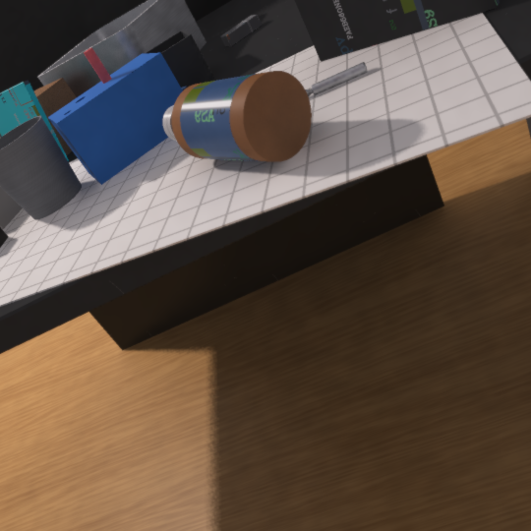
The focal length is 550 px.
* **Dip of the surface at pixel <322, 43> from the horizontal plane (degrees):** 90
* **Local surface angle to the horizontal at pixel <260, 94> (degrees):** 90
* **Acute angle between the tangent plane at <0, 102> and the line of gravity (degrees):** 12
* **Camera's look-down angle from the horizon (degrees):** 32
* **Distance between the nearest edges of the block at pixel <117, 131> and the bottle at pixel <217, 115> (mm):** 83
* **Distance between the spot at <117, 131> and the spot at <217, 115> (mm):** 197
